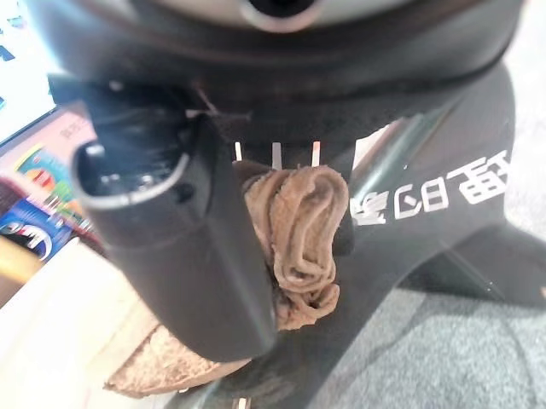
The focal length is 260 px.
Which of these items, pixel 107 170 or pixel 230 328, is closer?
pixel 107 170

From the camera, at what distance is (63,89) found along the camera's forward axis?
5.0cm

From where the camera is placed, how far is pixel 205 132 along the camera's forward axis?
5.4 centimetres

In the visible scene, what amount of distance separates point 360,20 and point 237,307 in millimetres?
67

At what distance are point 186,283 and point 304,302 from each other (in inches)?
1.69

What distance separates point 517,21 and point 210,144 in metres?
0.063

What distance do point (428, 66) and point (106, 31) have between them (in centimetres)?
5.6

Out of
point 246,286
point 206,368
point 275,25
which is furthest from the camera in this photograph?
point 206,368

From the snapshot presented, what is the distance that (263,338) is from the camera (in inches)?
3.11

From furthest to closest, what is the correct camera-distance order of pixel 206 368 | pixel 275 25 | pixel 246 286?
pixel 206 368 > pixel 246 286 > pixel 275 25

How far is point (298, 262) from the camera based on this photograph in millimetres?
76

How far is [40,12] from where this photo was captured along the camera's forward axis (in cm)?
4.1

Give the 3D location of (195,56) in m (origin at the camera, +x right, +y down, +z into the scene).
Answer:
(-0.013, -0.027, 0.045)

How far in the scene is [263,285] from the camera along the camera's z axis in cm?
7.3

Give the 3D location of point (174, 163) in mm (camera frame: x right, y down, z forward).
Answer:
(-20, -10, 51)

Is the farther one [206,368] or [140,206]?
[206,368]

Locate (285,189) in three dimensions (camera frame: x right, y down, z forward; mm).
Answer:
(4, -7, 74)

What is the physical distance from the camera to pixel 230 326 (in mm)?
74

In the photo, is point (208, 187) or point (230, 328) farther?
point (230, 328)

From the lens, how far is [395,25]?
4.2 centimetres

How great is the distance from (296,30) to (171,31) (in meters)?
0.020

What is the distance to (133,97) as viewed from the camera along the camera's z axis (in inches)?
1.94
